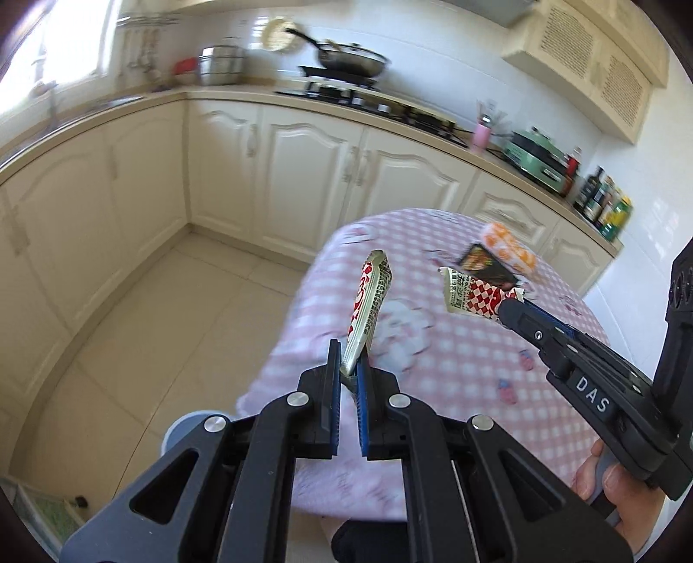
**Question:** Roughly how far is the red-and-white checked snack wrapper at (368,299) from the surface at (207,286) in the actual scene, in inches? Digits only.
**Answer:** 46.2

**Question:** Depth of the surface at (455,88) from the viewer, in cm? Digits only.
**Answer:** 101.5

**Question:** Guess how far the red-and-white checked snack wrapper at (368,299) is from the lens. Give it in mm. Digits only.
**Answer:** 119

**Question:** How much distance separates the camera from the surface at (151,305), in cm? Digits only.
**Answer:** 93.4

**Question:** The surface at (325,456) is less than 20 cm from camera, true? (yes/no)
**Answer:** Yes.

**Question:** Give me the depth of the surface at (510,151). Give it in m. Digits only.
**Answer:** 0.953

